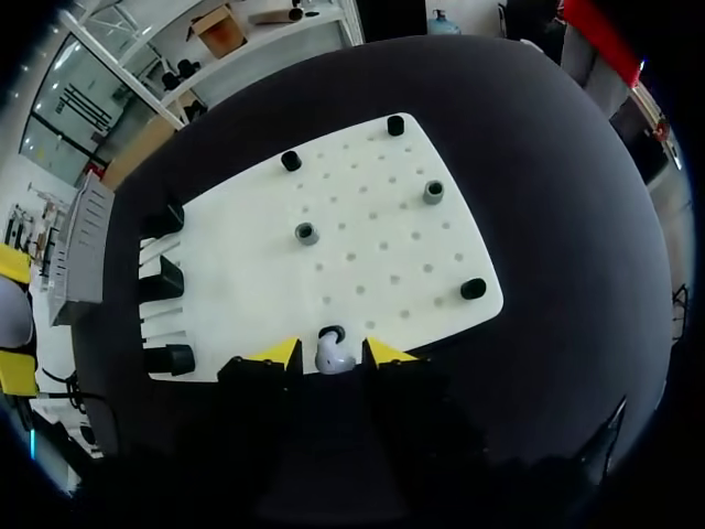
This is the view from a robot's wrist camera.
Depth estimate for point (279,299), please. Give it in centimetres. A rough figure will do. Don't use digits.

fourteen centimetres

Give an estimate of the distance between point (275,297) and point (534,225). Give it in centimetres. A rough figure will do. Don't use digits.

eighteen centimetres

Depth check: which is nearer the camera, point (322,82) or point (286,162)?

point (286,162)

Camera distance of point (221,315) in centimetres? A rough figure will do. Don't use digits.

fifteen centimetres

Work out how far point (163,288) is from the camera's viewpoint. Give it in centimetres. A rough figure will do. Don't use digits.

fourteen centimetres

